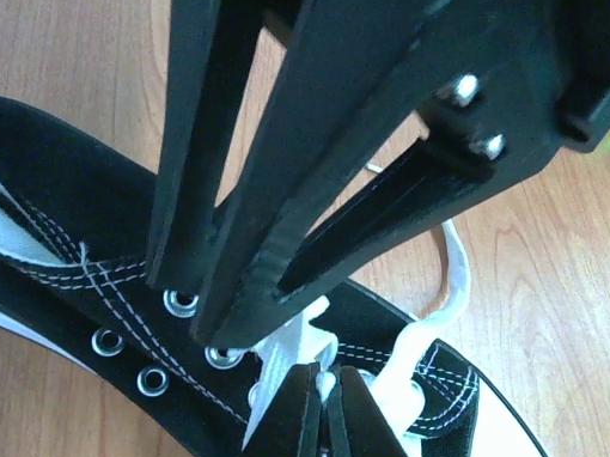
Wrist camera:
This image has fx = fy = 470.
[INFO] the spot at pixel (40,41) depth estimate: 19.6 cm
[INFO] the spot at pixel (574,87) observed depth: 8.1 cm
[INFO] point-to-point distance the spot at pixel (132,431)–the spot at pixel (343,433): 11.3 cm
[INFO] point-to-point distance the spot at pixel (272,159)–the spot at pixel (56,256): 9.3 cm
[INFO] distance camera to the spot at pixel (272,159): 6.9 cm
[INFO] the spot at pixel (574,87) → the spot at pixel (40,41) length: 20.2 cm
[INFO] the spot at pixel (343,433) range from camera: 6.9 cm
